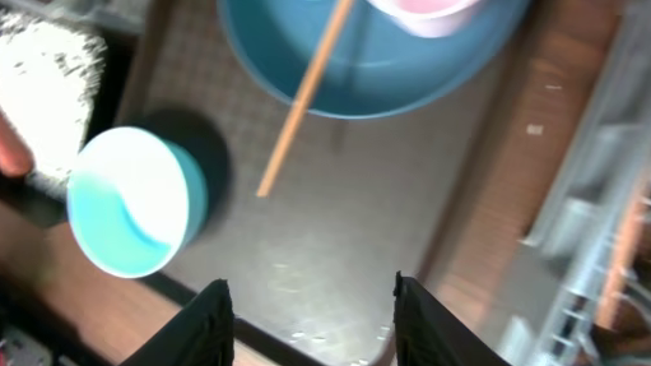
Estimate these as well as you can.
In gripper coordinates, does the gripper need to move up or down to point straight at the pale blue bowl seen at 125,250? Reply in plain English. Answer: For pointing at the pale blue bowl seen at 125,250, the required vertical shift in the gripper frame is down.
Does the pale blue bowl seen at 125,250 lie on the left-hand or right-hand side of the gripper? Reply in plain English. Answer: To line up with the pale blue bowl seen at 125,250, the gripper must shift left.
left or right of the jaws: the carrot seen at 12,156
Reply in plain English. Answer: With the gripper as reference, the carrot seen at 12,156 sits to the left.
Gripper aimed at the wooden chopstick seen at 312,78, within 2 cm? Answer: Yes
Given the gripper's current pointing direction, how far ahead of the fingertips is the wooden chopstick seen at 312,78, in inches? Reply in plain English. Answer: The axial distance from the jaws to the wooden chopstick seen at 312,78 is 8.1 in.
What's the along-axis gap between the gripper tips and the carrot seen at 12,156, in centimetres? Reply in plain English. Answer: Along the gripper's pointing direction, the carrot seen at 12,156 lies ahead of the fingertips by 30.0 cm.
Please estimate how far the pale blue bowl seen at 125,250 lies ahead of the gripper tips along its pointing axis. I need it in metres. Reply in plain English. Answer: Measured along the approach axis, the fingertips are short of the pale blue bowl seen at 125,250 by 0.221 m.
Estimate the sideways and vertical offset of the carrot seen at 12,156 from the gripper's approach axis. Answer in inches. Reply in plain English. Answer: In gripper coordinates, pointing the fingers straight at the carrot seen at 12,156 calls for a shift of 11.6 in left and 3.7 in down.
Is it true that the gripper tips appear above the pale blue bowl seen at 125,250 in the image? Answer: No.
